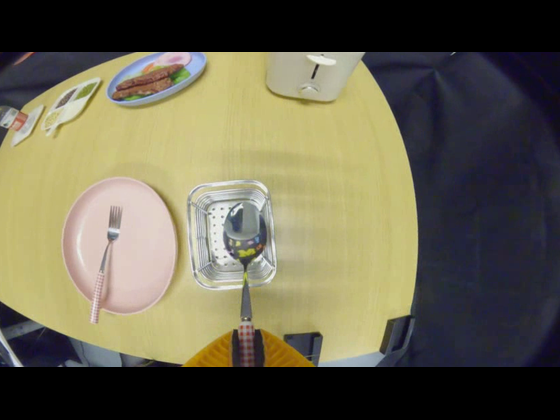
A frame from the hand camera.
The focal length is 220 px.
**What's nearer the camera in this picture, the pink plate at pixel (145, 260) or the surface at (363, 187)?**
the pink plate at pixel (145, 260)

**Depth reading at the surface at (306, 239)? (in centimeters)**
roughly 29.2 centimeters

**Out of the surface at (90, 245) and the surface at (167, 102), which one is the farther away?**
the surface at (167, 102)

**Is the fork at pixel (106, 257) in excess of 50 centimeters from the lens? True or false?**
false

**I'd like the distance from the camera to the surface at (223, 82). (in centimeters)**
roughly 32.9 centimeters

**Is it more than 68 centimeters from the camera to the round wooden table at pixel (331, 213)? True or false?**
false

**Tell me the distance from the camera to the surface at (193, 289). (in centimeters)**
roughly 25.9 centimeters

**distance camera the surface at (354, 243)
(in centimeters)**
roughly 30.1 centimeters

